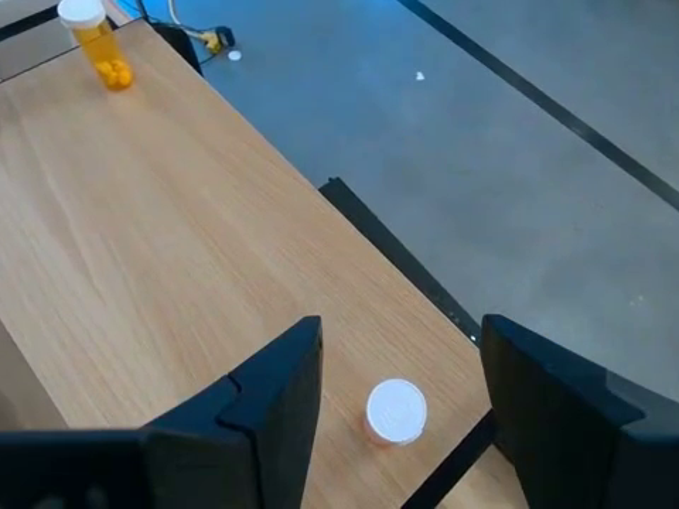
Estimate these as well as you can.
If a point cloud filter discards everything beyond a cutoff distance, which of the bottle at pixel column 116, row 71 or the white cap at pixel column 395, row 407 could survive while the other is cut?
=> the white cap
Counting pixel rows from the top of the image, which of the bottle at pixel column 116, row 71 or the white cap at pixel column 395, row 407 has the higher row index?
=> the white cap
In the camera image, which way should you not move to go from the white cap at pixel column 395, row 407 toward the bottle at pixel column 116, row 71, left or right?
=> right
Claim one: the white cap at pixel column 395, row 407 sits left of the bottle at pixel column 116, row 71. Claim two: the white cap at pixel column 395, row 407 sits right of the bottle at pixel column 116, row 71. Which claim is false, the second claim or the first claim?
=> the first claim
Would the white cap at pixel column 395, row 407 lead if the bottle at pixel column 116, row 71 and the white cap at pixel column 395, row 407 got reeled in toward the camera together?
=> yes
